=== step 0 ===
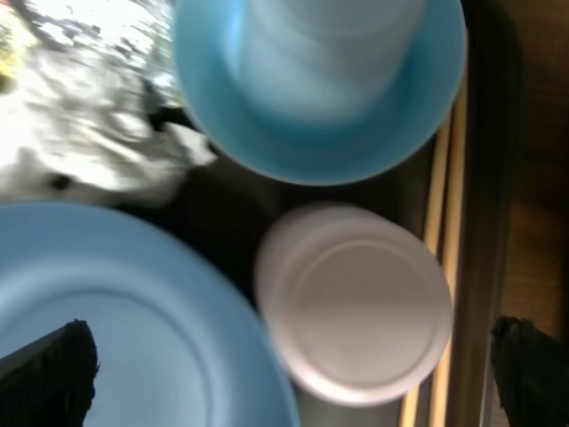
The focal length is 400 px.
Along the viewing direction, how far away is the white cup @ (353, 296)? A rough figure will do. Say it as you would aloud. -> Five inches
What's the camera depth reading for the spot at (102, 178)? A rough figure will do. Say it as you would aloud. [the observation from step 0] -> Seven inches
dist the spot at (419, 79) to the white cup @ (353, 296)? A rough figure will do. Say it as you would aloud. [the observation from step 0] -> Four inches
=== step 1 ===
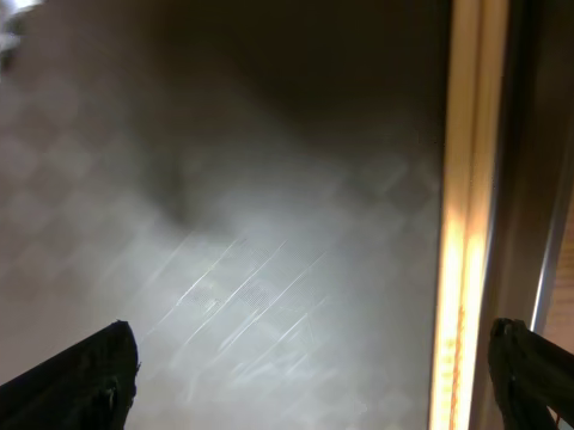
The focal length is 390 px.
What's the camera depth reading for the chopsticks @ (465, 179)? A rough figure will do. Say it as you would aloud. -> Five inches
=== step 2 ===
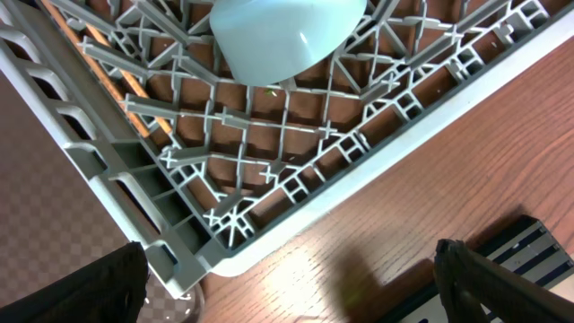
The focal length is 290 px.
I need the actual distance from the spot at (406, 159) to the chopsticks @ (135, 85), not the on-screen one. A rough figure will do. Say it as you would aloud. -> Eleven inches
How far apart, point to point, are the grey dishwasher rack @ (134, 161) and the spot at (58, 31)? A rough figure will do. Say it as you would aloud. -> Six inches
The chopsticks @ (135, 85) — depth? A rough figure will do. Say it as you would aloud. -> Eleven inches
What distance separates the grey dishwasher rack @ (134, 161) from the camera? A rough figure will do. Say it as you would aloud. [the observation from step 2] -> Eleven inches
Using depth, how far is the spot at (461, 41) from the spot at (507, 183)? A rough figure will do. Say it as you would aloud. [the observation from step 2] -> Six inches
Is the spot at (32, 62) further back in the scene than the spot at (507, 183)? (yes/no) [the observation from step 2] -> No
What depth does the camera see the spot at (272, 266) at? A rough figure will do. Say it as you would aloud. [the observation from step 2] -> Twelve inches
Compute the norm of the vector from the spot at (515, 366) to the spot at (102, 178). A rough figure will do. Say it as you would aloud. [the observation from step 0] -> Six inches
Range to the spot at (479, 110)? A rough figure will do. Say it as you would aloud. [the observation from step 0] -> Eight inches
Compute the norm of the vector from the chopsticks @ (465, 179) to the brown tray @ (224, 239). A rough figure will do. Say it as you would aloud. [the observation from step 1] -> Three inches
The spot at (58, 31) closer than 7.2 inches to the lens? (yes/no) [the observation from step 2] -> No
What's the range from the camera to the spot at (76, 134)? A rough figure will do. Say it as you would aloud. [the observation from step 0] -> Seven inches
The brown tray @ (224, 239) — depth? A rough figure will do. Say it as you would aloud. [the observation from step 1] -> Five inches
